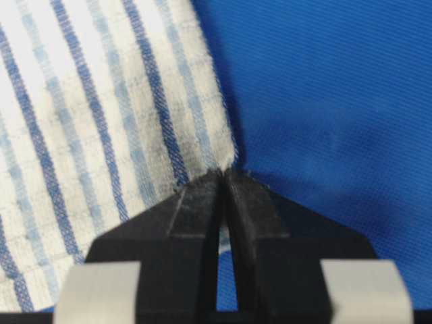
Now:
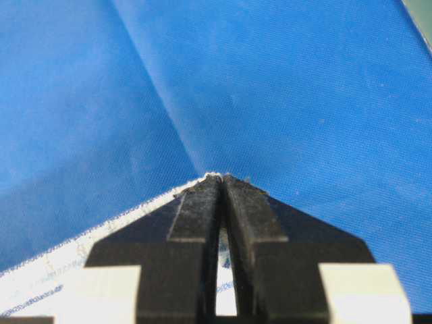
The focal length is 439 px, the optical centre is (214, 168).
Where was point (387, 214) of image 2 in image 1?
out of view
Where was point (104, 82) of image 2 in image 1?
out of view
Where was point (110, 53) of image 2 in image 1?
out of view
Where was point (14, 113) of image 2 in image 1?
out of view
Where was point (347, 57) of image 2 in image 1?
out of view
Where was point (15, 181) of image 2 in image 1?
out of view
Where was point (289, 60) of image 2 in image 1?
out of view
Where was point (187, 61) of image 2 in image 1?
out of view
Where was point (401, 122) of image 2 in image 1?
out of view
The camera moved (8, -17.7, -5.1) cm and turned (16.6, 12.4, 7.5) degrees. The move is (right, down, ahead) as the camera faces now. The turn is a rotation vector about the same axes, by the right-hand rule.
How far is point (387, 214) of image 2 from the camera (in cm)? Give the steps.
In image 1: out of view, so can't triangulate
Estimated depth: about 25.3 cm
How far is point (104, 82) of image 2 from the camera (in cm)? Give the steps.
In image 1: out of view, so can't triangulate
Estimated depth: about 26.0 cm
